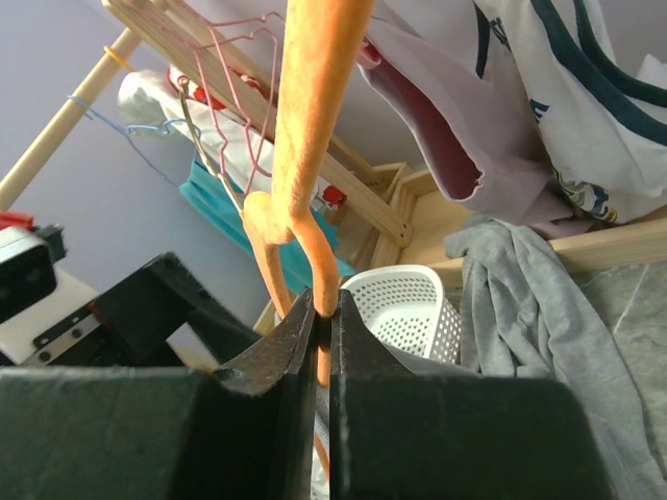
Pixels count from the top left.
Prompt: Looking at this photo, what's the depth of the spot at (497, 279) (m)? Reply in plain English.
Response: The spot at (497, 279) sits about 0.501 m away.

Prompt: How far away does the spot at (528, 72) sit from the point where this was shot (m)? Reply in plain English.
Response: It's about 0.311 m away.

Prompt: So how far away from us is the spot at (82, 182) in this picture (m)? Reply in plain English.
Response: Maybe 0.793 m.

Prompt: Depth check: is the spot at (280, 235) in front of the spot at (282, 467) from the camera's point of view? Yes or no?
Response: No

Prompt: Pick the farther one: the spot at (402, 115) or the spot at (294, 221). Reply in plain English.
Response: Probably the spot at (402, 115).

